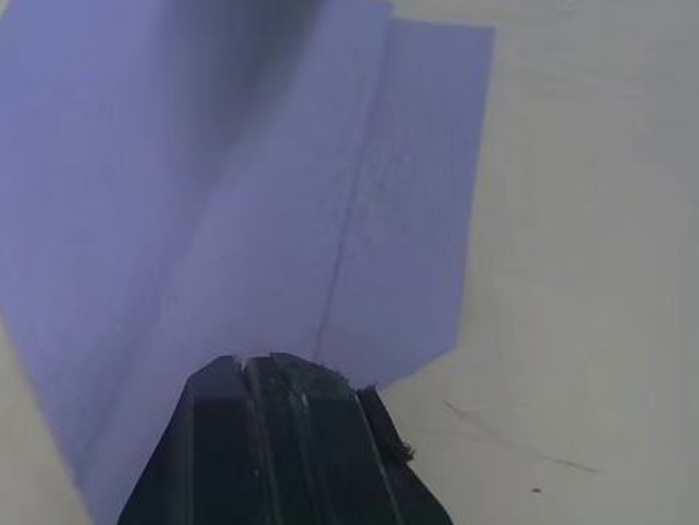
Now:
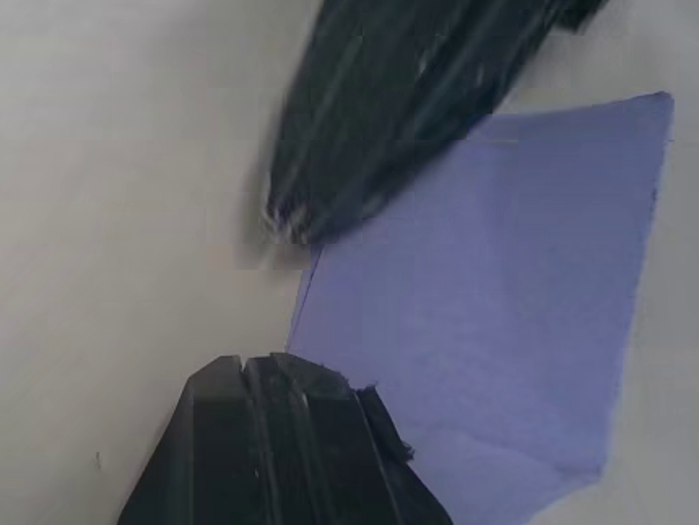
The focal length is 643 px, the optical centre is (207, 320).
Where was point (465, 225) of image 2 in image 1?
[315, 117]
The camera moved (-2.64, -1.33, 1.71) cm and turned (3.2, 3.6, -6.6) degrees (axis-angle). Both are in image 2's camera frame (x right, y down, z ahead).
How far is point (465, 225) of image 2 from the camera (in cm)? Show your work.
Match in image 1: (315, 117)
Lens distortion: small
Without the rotation = (315, 117) rotated by (-3.2, -3.6, 6.6) degrees = (293, 169)
Parallax in x = 293 - 465 = -172 px
Pixels from centre = 293 - 207 = 86 px
Depth = (focal length * move right - pixels from centre * move ahead) / parallax = (643 * (-2.64) - 86 * 1.71) / (-172) = (-1697.52 - 147.06) / (-172) = -1844.58 / (-172) = 10.7 cm
